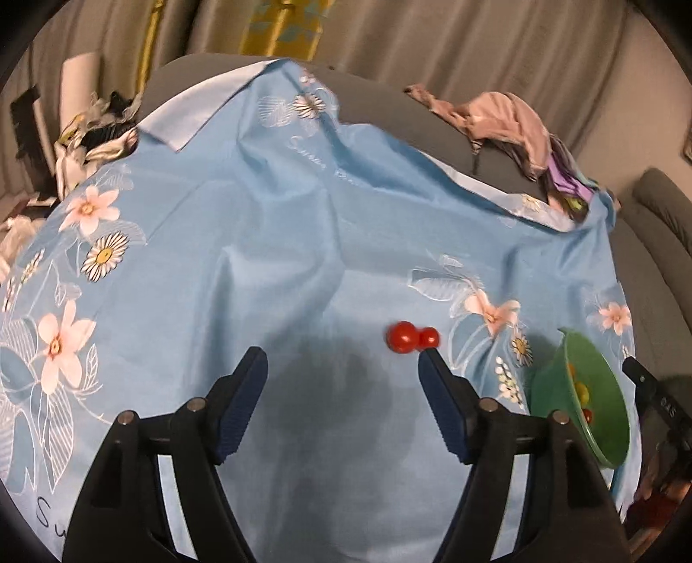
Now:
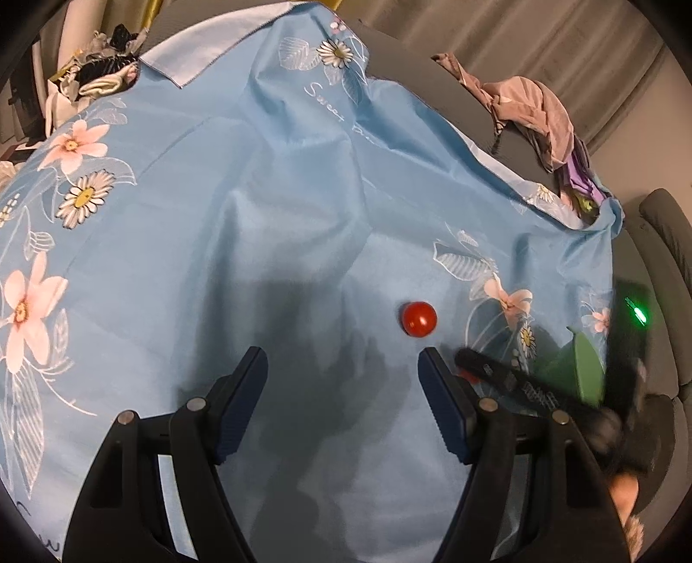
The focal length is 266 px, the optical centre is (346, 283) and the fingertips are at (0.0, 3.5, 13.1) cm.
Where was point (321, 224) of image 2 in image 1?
[302, 267]
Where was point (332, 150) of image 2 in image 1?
[310, 199]
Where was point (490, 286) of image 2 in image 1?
[472, 302]
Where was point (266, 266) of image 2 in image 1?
[257, 305]
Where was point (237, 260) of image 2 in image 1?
[233, 301]
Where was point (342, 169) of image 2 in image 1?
[318, 216]
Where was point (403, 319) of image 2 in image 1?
[385, 339]
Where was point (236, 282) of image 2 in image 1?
[233, 318]
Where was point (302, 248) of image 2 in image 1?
[286, 289]
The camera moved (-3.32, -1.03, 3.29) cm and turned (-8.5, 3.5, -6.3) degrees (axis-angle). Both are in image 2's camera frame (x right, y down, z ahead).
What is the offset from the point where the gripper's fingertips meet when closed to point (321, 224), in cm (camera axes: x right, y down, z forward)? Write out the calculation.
Same point in image 1: (302, 267)
Lens distortion: small
Corrected for the turn = (302, 267) rotated by (8.5, -3.5, 6.3) degrees = (288, 221)
Parallax in x = 288 - 321 = -33 px
Pixels from centre = 288 - 346 = -58 px
Depth = (focal length * move right - pixels from centre * move ahead) / parallax = (266 * (-3.32) - (-58) * 3.29) / (-33) = (-883.12 - (-190.82)) / (-33) = -692.3 / (-33) = 21.0 cm
Right of the camera = (x - centre x) * depth / focal length = (321 - 346) * 21.0 / 266 = -2.0 cm
Down from the camera = (y - centre y) * depth / focal length = (224 - 283) * 21.0 / 266 = -4.7 cm
Offset = (right, down, depth) - fingertips = (-2.0, -4.7, 21.0) - (0.0, 3.5, 13.1) = (-2.0, -8.2, 7.9) cm
Would the fingertips close on that exact spot? no
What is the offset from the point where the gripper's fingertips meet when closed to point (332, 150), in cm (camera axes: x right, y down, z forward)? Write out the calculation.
Same point in image 1: (310, 199)
Lens distortion: small
Corrected for the turn = (310, 199) rotated by (8.5, -3.5, 6.3) degrees = (303, 147)
Parallax in x = 303 - 332 = -29 px
Pixels from centre = 303 - 346 = -43 px
Depth = (focal length * move right - pixels from centre * move ahead) / parallax = (266 * (-3.32) - (-43) * 3.29) / (-29) = (-883.12 - (-141.47)) / (-29) = -741.65 / (-29) = 25.6 cm
Right of the camera ≈ -1.5 cm
Down from the camera ≈ -14.0 cm
Offset = (right, down, depth) - fingertips = (-1.5, -14.0, 25.6) - (0.0, 3.5, 13.1) = (-1.5, -17.5, 12.5) cm
Would the fingertips close on that exact spot? no
